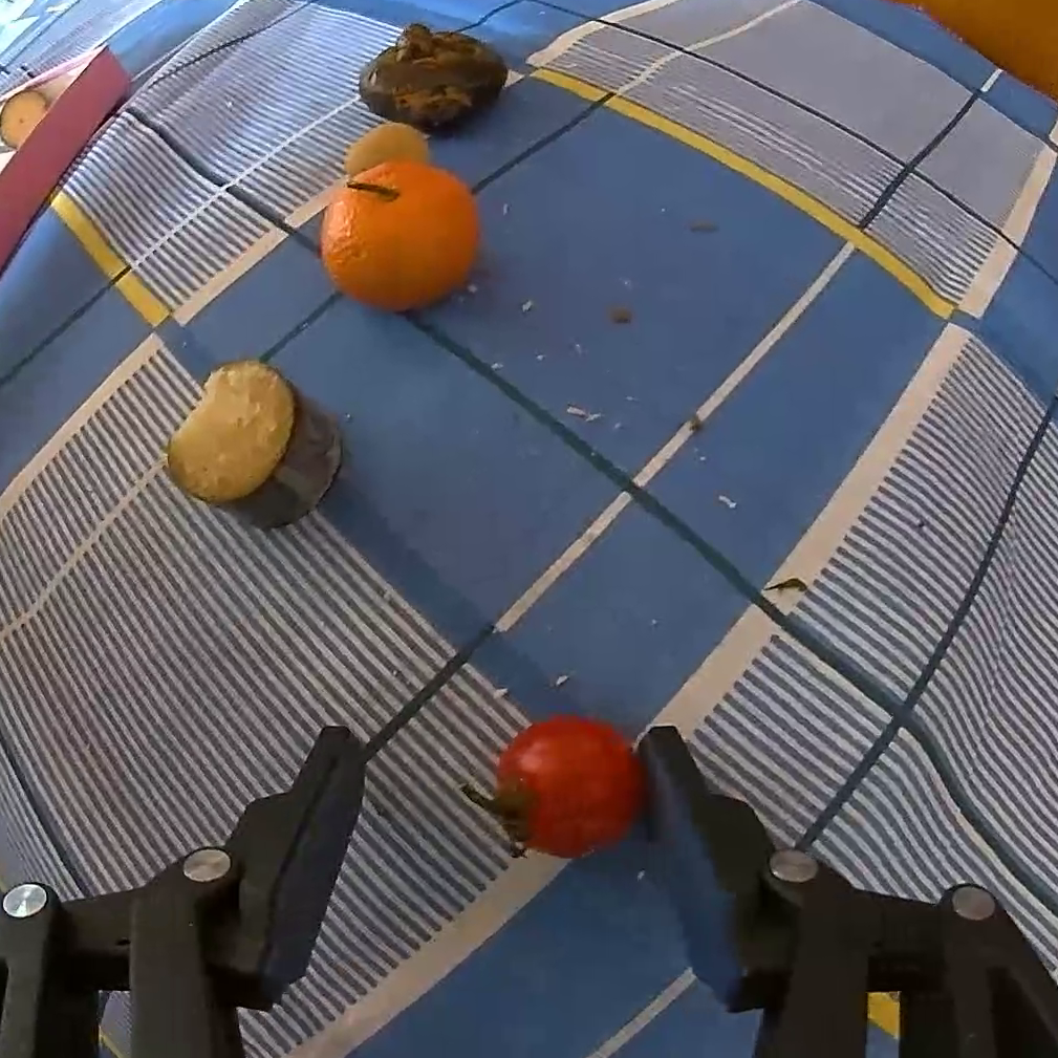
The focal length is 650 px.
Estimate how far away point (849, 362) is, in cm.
14.1
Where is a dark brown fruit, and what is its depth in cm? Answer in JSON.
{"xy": [434, 80], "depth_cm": 16.0}
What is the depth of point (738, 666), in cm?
12.7
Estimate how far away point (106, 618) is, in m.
0.143
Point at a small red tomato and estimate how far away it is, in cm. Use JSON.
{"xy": [570, 785], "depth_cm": 10.5}
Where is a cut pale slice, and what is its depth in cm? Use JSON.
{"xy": [251, 445], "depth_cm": 12.6}
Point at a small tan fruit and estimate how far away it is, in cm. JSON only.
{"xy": [387, 148], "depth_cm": 15.5}
